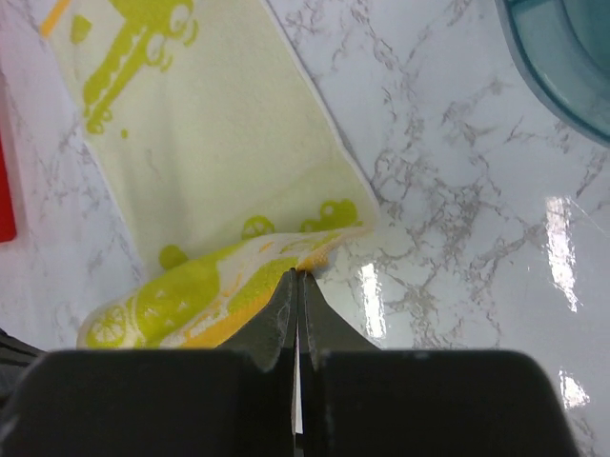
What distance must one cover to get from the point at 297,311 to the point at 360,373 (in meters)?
0.072

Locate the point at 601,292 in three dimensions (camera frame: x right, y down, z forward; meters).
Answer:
(0.162, 0.034, 0.200)

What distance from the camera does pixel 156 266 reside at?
368mm

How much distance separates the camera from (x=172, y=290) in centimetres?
27.5

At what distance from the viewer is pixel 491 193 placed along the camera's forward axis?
0.219 metres

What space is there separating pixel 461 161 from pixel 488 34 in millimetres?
72

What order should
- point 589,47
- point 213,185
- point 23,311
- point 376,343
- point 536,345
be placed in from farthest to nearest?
point 23,311 > point 213,185 > point 376,343 > point 536,345 > point 589,47

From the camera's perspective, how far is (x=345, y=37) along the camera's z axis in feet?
0.823

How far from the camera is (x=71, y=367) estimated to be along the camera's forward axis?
0.109 ft

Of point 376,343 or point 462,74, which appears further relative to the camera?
point 376,343

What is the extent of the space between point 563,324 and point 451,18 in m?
0.189

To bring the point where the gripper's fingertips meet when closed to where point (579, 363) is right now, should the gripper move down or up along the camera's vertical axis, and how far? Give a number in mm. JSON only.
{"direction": "down", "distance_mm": 55}

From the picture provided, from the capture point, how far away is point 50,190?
1.461 ft

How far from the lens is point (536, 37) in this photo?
0.193m

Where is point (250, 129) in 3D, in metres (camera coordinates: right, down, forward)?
(-0.042, -0.080, 0.296)

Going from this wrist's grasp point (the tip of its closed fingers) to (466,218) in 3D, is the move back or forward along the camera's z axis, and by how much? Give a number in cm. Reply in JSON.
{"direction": "forward", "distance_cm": 7.9}

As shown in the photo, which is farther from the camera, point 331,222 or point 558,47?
point 331,222

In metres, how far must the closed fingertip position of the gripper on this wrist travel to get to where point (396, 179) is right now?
0.127

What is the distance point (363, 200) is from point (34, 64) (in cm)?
43.1

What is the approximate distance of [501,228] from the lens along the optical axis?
0.219 m

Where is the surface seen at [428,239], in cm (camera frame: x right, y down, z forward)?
(8.1, 0.6, 24.0)

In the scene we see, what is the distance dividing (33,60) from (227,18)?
290 mm

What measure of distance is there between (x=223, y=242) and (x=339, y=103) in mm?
151

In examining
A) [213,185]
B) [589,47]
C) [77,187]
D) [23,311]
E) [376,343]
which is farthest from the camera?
[23,311]

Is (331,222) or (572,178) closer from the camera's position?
(572,178)

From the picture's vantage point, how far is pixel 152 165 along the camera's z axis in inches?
13.94

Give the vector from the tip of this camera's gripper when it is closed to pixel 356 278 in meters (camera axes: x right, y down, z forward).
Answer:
(0.040, 0.014, 0.118)
